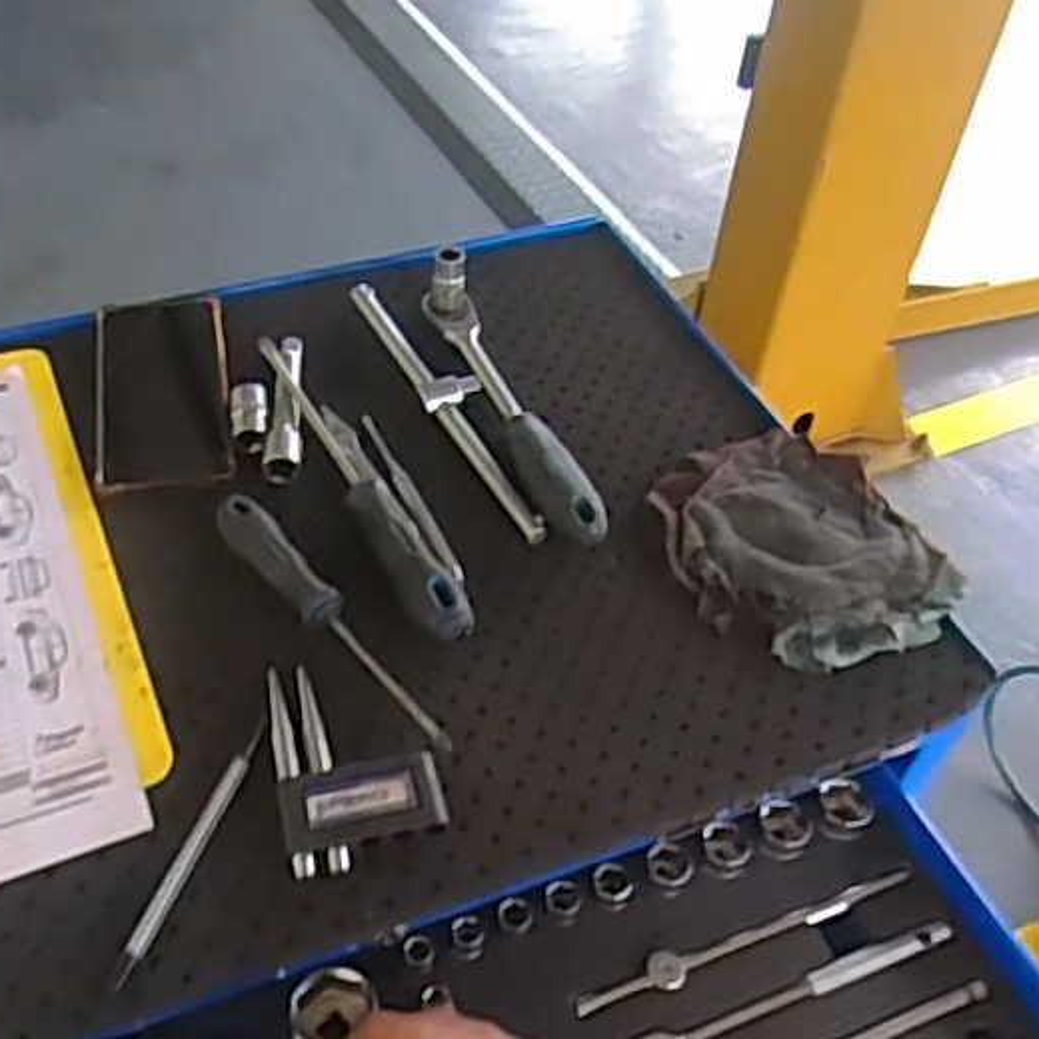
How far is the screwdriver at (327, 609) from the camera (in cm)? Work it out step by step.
Opposite edges: (217, 509), (452, 745)
Actual size across the view ≈ 17.2 cm
Size in the image = √((452 − 217)² + (745 − 509)²) = 333 px
Focal length ≈ 1160 px
Distance = focal length × actual size ÷ size in the image = 1160 × 17.2 ÷ 333 = 59.9 cm
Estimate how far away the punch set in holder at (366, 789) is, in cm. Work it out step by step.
Opposite edges: (300, 666), (300, 881)
Actual size across the view ≈ 10.3 cm
Size in the image = 881 − 666 = 215 px
Distance = focal length × actual size ÷ size in the image = 1160 × 10.3 ÷ 215 = 55.6 cm
